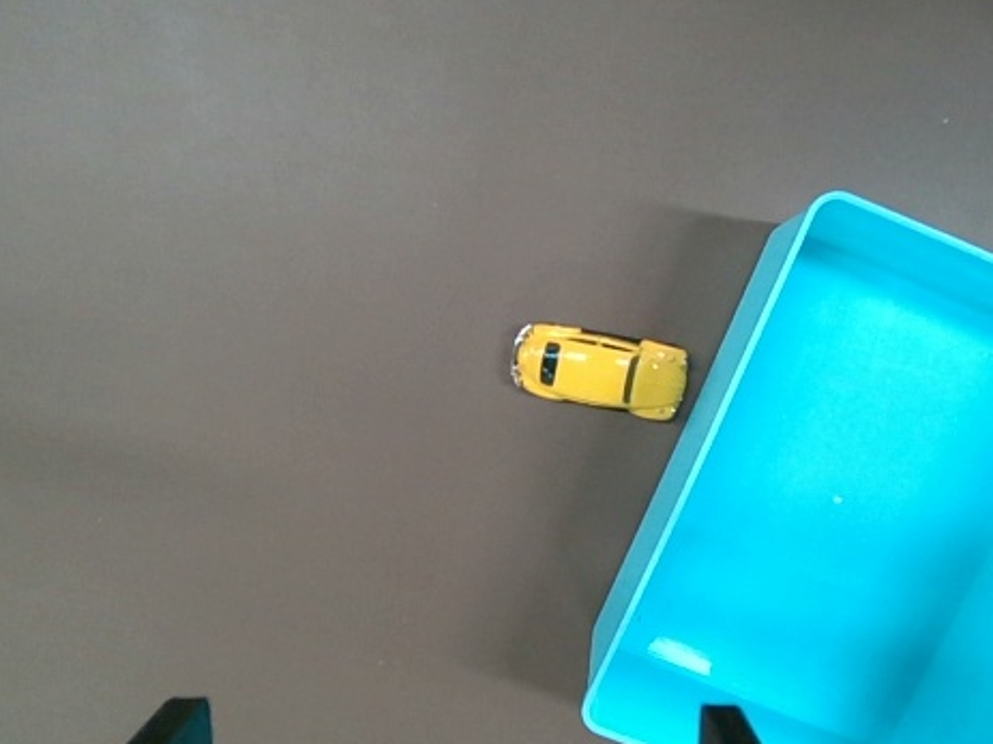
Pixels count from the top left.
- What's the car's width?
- 1.8 in
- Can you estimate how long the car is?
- 4.3 in
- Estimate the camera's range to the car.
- 19.9 in
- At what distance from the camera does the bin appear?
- 21.6 in
